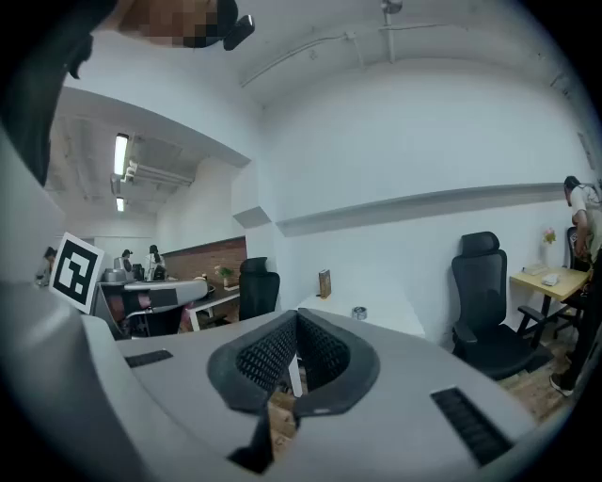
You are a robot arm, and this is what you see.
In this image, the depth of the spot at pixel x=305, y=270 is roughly 53.6 inches.
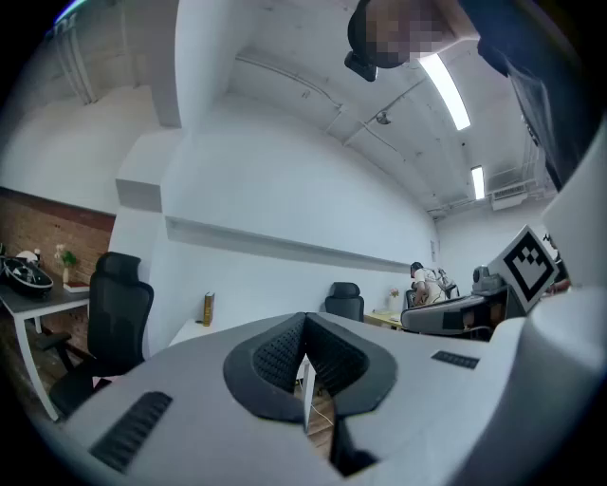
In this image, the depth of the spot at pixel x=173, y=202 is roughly 30.4 inches.
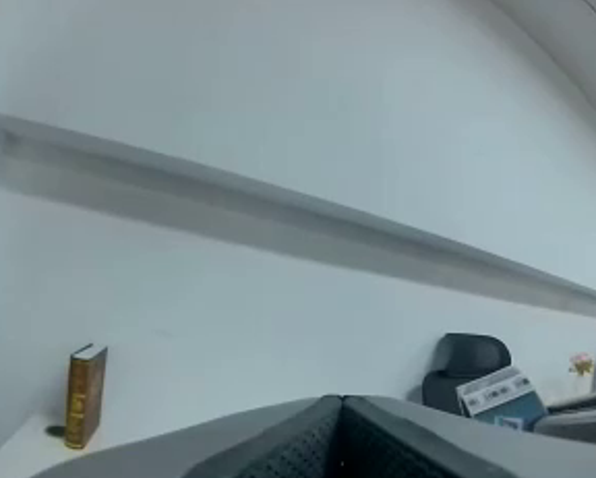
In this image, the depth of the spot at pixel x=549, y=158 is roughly 53.5 inches.
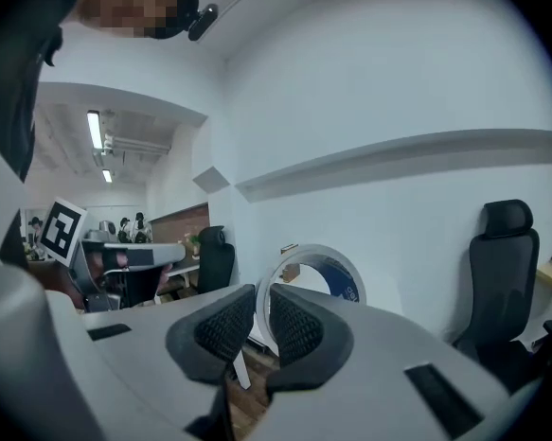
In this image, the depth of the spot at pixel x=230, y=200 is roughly 42.3 inches.
